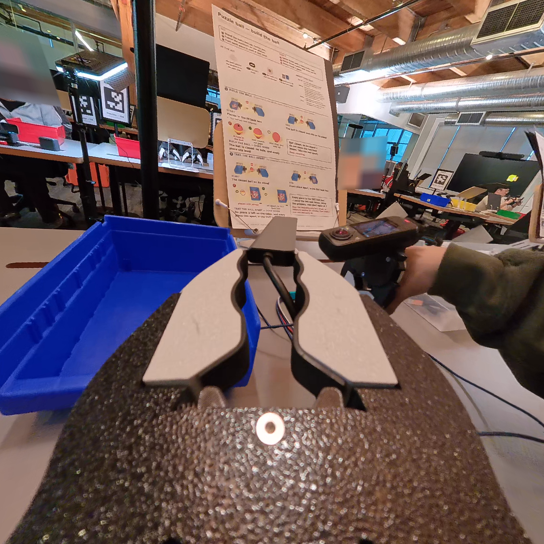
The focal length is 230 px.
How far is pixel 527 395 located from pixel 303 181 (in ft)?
1.791

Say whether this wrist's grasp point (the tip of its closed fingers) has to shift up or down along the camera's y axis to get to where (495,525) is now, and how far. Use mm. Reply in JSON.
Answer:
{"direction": "down", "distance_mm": 55}

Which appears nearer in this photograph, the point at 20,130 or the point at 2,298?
the point at 2,298

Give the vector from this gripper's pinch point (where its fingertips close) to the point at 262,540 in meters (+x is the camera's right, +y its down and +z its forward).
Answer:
(-0.001, 0.053, -0.107)

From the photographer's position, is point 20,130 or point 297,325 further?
point 20,130

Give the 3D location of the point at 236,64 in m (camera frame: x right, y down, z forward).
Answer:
(-0.071, -0.416, 0.458)

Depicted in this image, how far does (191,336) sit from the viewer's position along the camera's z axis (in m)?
0.074

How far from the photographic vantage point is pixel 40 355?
218mm

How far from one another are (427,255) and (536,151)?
117.6 centimetres

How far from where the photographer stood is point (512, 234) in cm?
339.1

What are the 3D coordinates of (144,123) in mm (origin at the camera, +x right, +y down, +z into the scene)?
(-370, -430, 660)

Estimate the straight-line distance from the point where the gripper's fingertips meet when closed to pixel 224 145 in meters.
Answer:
0.391

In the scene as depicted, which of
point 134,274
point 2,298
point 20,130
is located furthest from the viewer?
point 20,130

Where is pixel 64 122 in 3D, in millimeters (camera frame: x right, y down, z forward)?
(-1868, -1343, 2055)

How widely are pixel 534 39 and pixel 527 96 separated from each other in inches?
110.61

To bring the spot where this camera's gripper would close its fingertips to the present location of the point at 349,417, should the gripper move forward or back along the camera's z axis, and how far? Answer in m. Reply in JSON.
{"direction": "back", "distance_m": 0.092}

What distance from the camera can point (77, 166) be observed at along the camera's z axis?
4.942 ft

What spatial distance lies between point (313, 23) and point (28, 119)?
5.354m

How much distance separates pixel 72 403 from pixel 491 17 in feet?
15.916

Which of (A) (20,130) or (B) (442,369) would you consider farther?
(A) (20,130)

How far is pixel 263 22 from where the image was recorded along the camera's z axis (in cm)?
493.3

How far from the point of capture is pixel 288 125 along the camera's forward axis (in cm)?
50.8

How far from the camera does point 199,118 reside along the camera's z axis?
4.622ft

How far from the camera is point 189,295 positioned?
0.302 feet

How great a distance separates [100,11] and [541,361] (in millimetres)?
7863

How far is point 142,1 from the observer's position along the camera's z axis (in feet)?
1.782

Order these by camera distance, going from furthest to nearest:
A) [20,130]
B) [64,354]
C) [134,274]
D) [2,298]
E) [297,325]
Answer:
[20,130], [134,274], [2,298], [64,354], [297,325]
